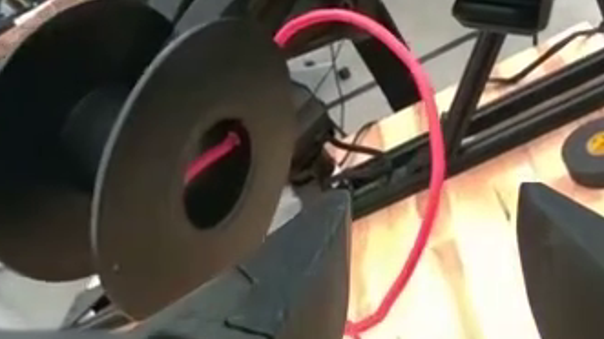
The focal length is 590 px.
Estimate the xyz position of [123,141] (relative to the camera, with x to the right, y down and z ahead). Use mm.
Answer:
(-31, -5, 109)

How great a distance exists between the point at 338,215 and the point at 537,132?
0.54 metres

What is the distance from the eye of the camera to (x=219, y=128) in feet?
0.45

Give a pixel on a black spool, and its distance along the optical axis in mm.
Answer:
(146,172), 116 mm

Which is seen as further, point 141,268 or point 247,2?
point 247,2

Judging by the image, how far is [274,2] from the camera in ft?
0.57

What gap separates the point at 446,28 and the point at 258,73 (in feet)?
8.47

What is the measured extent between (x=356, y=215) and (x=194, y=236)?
0.52 meters

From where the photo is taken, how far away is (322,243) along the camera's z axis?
0.266ft

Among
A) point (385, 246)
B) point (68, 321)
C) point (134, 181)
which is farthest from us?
point (68, 321)

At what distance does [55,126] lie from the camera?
0.432ft

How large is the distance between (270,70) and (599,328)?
94 millimetres

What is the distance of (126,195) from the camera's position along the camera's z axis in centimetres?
11.4

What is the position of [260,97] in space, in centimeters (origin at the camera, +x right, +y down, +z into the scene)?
(-0.9, -1.7, 14.1)

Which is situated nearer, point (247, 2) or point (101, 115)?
point (101, 115)

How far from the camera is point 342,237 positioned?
3.52 inches

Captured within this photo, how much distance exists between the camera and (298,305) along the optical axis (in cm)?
6.6

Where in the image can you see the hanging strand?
(435,166)

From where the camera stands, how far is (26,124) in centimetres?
12.6
